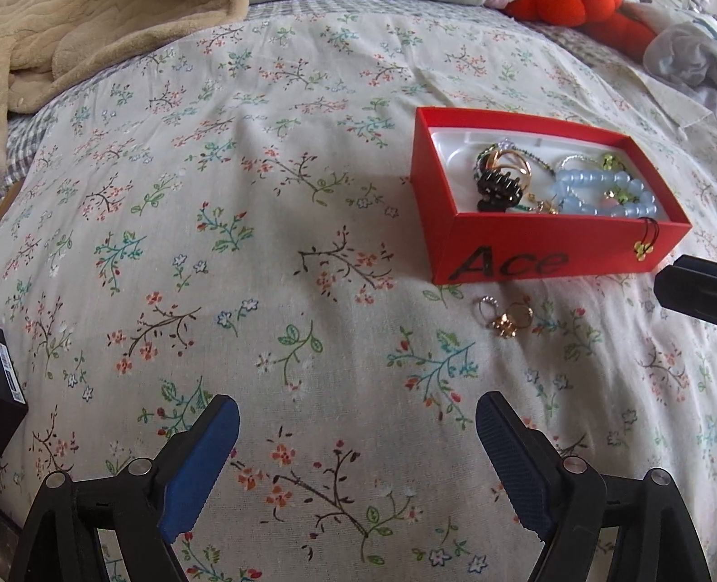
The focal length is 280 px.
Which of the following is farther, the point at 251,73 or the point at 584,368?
the point at 251,73

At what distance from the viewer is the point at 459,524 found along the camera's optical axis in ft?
0.376

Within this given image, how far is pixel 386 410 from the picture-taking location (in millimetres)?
146

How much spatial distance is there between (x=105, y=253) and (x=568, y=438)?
31.1 cm

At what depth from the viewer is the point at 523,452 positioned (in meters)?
0.075

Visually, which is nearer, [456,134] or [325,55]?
[456,134]

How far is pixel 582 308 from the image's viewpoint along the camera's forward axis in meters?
0.164

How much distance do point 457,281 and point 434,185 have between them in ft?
0.177

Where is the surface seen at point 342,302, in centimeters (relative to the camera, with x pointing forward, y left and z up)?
(17.1, 0.8, -0.6)

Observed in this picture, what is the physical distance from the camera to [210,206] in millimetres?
206

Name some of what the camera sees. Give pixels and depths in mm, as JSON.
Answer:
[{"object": "red box", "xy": [530, 263], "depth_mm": 165}, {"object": "floral bedspread", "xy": [268, 267], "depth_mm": 182}]

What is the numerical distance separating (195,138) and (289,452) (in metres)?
0.268

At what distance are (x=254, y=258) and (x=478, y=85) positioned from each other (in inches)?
12.87

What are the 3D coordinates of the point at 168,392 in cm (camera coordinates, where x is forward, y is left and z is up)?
(14.3, 9.6, -5.1)

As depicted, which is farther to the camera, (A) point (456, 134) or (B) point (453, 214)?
(A) point (456, 134)

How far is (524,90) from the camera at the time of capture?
326mm

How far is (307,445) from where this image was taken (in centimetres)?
13.8

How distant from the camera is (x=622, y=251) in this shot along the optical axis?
153mm
